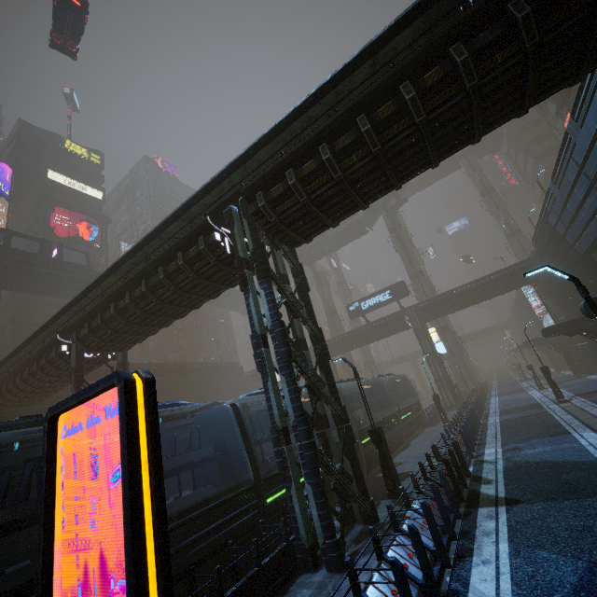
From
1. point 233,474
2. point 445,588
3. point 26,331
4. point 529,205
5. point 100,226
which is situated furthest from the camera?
point 529,205

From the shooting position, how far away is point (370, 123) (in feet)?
28.3

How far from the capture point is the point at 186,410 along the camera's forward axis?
36.0 metres

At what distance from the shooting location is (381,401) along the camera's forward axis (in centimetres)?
2367

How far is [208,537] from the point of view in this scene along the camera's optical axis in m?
7.64

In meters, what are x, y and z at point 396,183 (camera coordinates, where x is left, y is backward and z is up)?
(-3.37, -10.21, 3.94)

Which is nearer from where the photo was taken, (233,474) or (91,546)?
(91,546)

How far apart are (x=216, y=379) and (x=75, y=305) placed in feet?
91.7

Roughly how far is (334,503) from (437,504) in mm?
6457

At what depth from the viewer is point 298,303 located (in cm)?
1144

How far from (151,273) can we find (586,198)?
2221cm

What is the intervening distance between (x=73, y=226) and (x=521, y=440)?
180 ft

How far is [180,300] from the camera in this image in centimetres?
1434

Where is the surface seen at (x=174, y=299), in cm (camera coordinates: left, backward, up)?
(586, -1414, -7)

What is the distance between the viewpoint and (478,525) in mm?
7766

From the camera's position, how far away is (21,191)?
151ft

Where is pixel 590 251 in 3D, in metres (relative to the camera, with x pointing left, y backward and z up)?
(-17.71, -18.08, 2.85)

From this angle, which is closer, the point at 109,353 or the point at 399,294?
the point at 109,353

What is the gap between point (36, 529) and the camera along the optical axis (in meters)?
22.2

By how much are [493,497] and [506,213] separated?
54452 millimetres

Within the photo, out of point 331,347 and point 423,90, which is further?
point 331,347

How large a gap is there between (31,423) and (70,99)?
238 ft

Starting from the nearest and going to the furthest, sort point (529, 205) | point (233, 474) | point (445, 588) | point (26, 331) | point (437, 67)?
point (445, 588) → point (437, 67) → point (233, 474) → point (26, 331) → point (529, 205)
